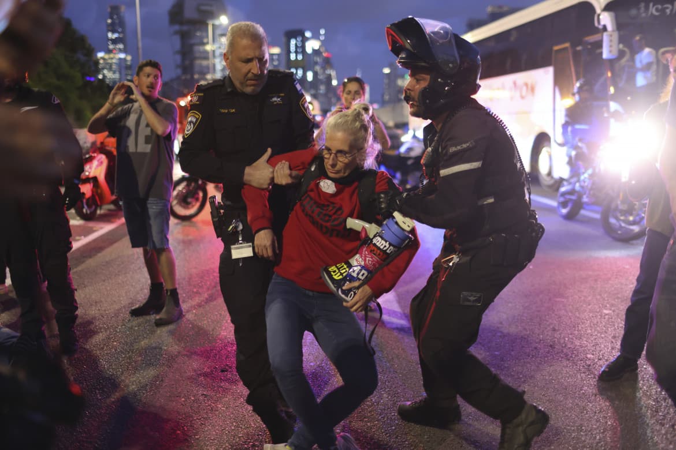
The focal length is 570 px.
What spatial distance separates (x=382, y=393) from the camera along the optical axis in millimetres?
3600

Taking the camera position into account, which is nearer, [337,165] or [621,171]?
[337,165]

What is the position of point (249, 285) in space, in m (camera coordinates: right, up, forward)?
(-0.46, -0.31, 2.94)

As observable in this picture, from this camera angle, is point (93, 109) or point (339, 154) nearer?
point (339, 154)

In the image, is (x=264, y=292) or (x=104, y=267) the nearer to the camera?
(x=264, y=292)

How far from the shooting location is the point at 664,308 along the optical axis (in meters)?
2.21

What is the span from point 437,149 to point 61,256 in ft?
9.27

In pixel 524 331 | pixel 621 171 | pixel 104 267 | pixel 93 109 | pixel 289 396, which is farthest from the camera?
pixel 93 109

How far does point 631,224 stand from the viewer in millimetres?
7781

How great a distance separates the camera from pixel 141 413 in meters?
3.30

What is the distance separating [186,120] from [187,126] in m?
0.06

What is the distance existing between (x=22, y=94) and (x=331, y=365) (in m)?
2.71

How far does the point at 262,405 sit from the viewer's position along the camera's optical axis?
286cm

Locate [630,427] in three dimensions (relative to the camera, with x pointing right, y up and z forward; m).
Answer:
(1.61, -1.12, 3.13)

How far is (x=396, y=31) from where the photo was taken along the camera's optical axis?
2.71 m

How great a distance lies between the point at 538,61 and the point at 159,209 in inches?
489

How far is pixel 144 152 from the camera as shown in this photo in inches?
188

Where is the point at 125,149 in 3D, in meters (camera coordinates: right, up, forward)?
(-1.80, 0.64, 4.80)

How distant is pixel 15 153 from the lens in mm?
1300

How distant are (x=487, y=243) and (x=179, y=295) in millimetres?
3844

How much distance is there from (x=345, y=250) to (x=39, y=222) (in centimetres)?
231

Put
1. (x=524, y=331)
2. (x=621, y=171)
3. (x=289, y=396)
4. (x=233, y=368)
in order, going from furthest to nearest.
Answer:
(x=621, y=171)
(x=524, y=331)
(x=233, y=368)
(x=289, y=396)

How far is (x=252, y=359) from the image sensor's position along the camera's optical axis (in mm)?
2941
